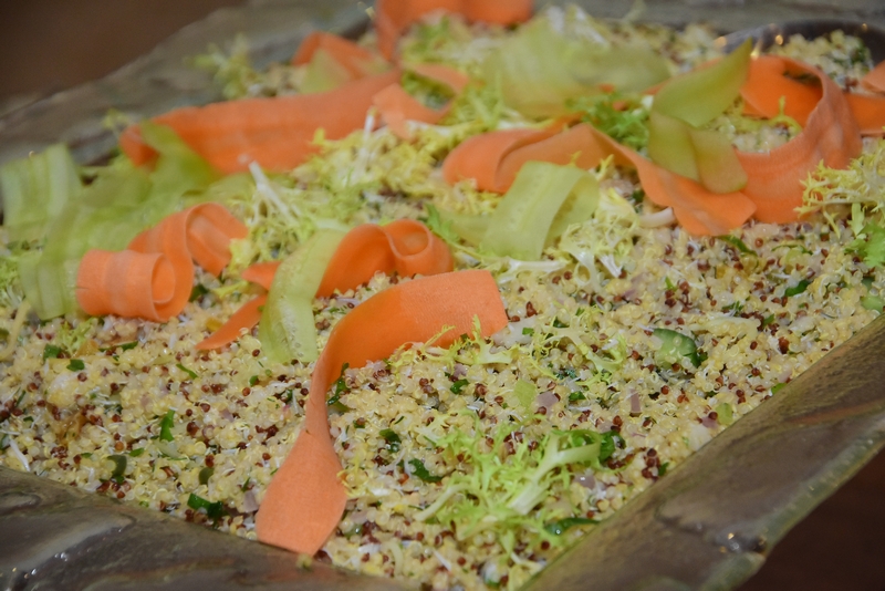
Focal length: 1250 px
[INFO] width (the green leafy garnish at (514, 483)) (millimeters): 33
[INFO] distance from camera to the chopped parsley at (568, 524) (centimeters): 34
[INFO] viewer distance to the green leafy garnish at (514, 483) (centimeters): 34
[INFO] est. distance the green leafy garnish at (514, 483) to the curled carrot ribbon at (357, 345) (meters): 0.08
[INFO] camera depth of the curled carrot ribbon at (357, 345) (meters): 0.39
